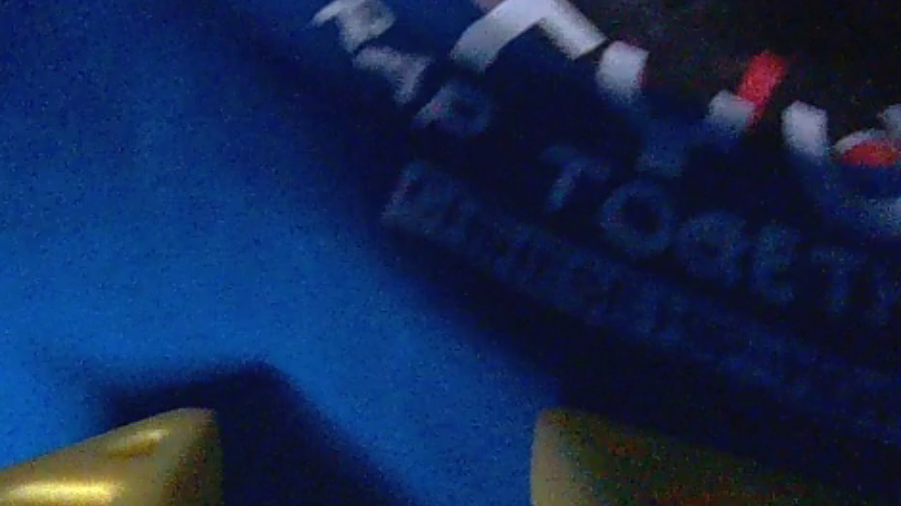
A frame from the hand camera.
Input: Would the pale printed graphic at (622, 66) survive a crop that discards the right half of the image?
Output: no
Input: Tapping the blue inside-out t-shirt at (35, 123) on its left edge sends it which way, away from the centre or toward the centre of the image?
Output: toward the centre
